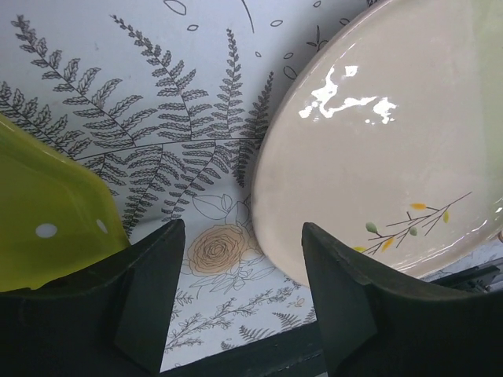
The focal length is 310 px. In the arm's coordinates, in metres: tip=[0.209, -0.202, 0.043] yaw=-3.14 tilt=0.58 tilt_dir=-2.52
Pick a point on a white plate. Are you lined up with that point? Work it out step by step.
White plate: at (381, 152)
Where the gripper would land: (220, 201)
Offset right in the picture ≈ 0.091 m
Offset up in the picture ≈ 0.020 m
Picture right, in the arm's axes = (cos(yaw), sin(yaw)) = (cos(-3.14), sin(-3.14)) = (-1.000, -0.002)
Picture up, in the arm's axes = (-sin(yaw), cos(yaw)) = (0.002, -1.000)
Move = offset right * picture right + offset up * picture up = 0.091 * (-1.000, -0.002) + 0.020 * (0.002, -1.000) = (-0.091, -0.020) m
Target = tip + move = (0.209, -0.202) + (-0.091, -0.020) = (0.118, -0.222) m
Distance to move = sqrt((-0.091)^2 + (-0.020)^2) = 0.093 m
Lined up (within 0.02 m)? 0.093 >= 0.02, so no
